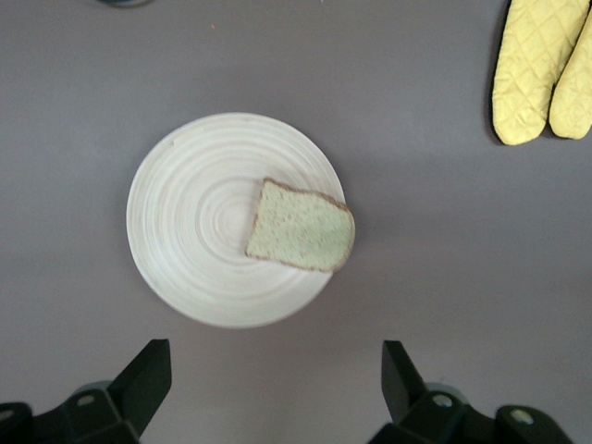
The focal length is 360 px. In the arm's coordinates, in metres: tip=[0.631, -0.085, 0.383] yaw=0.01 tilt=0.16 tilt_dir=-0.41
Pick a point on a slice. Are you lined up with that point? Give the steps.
Slice: pixel (302, 228)
Going straight down, the gripper lands at: (256, 233)
Gap right in the image: about 0.065 m
Gap up in the image: about 0.005 m
Image right, in the arm's axes = (cos(yaw), sin(yaw)) = (cos(0.01), sin(0.01)) = (1.000, 0.010)
Image up, in the arm's axes = (-sin(yaw), cos(yaw)) = (-0.010, 1.000)
Move = gap right * image right + gap up * image up = 0.065 * (1.000, 0.010) + 0.005 * (-0.010, 1.000) = (0.065, 0.006) m
Goal = tip + move = (0.631, -0.085) + (0.065, 0.006) = (0.696, -0.079) m
Distance to move = sqrt(0.065^2 + 0.006^2) = 0.065 m
Lined up (within 0.02 m)? 0.065 >= 0.02, so no
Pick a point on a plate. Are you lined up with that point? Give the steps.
Plate: pixel (196, 185)
Going straight down, the gripper lands at: (256, 233)
Gap right in the image: about -0.080 m
Gap up in the image: about 0.070 m
Image right, in the arm's axes = (cos(yaw), sin(yaw)) = (cos(0.01), sin(0.01)) = (1.000, 0.010)
Image up, in the arm's axes = (-sin(yaw), cos(yaw)) = (-0.010, 1.000)
Move = gap right * image right + gap up * image up = -0.080 * (1.000, 0.010) + 0.070 * (-0.010, 1.000) = (-0.081, 0.069) m
Goal = tip + move = (0.631, -0.085) + (-0.081, 0.069) = (0.550, -0.016) m
Distance to move = sqrt((-0.081)^2 + 0.069^2) = 0.106 m
Lined up (within 0.02 m)? 0.106 >= 0.02, so no
